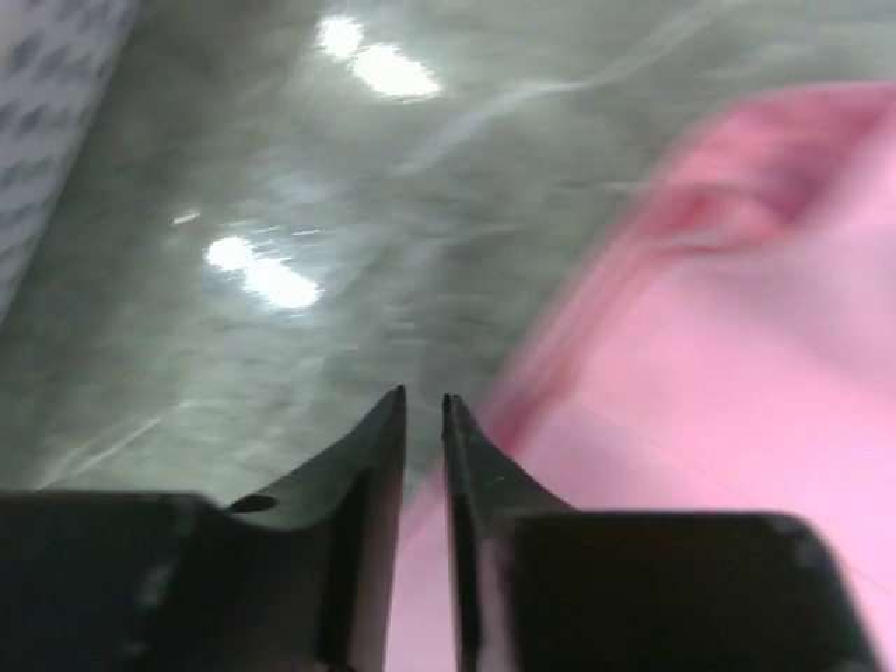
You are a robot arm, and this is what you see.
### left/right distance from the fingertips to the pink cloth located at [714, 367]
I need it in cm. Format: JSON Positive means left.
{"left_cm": -9.1}

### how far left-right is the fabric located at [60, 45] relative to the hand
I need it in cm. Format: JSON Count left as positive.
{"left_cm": 7.4}

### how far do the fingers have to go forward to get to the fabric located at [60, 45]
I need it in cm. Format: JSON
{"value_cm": 3.6}

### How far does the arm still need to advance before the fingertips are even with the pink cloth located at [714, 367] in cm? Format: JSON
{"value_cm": 2.3}

